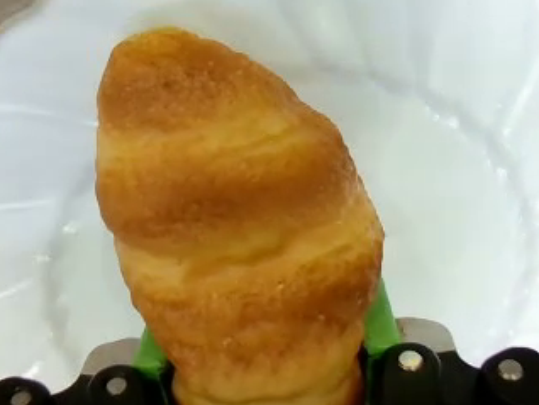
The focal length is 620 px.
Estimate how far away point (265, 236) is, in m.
0.103
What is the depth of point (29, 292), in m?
0.167
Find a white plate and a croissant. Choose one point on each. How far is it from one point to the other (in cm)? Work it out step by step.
White plate: pixel (480, 105), depth ≈ 14.7 cm
Croissant: pixel (239, 216), depth ≈ 10.3 cm
Difference across the image ≈ 6.6 cm
Depth difference = 14.7 − 10.3 = 4.4 cm
Straight-line distance = √(difference across the image² + depth difference²) = √(6.6² + 4.4²) = 7.9 cm
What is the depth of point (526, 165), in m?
0.154
